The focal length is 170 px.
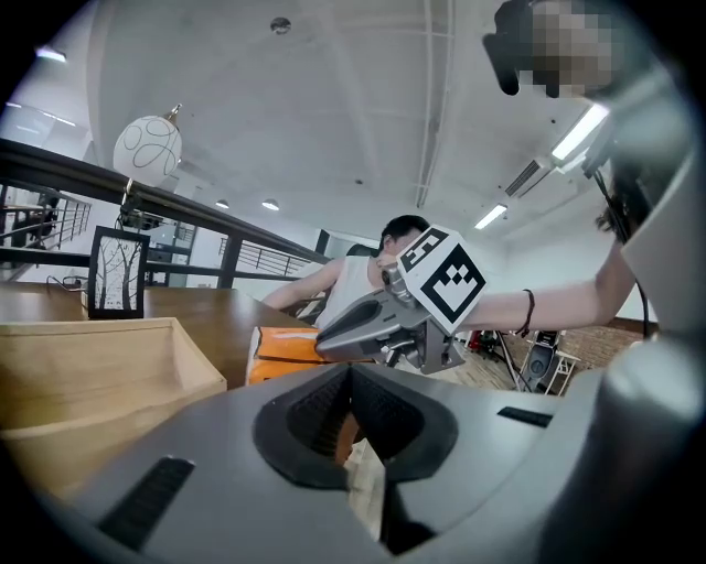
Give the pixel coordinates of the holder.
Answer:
(99, 362)

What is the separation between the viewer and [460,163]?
236.1 cm

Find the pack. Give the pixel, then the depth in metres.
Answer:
[280, 350], 0.158 metres

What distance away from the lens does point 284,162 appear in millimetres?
3549

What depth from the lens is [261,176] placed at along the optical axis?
4.29m

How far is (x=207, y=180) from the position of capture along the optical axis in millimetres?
4194

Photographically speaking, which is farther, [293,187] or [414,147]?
[293,187]

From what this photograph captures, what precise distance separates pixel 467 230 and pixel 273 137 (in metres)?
5.51

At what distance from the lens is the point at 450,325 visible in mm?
129

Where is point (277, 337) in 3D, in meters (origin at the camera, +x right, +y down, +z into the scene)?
(-0.080, 0.062, 0.169)

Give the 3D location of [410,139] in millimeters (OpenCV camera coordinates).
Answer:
(1032, -2456, 2261)

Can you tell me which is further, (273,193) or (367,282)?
(273,193)

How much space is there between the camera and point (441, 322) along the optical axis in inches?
5.04

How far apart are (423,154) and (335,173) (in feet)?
7.02

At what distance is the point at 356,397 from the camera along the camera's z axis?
0.309ft

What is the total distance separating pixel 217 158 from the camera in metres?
3.29

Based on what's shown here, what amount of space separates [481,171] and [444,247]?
3.79 m

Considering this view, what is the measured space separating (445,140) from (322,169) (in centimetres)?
280.7

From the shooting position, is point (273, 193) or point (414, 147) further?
point (273, 193)
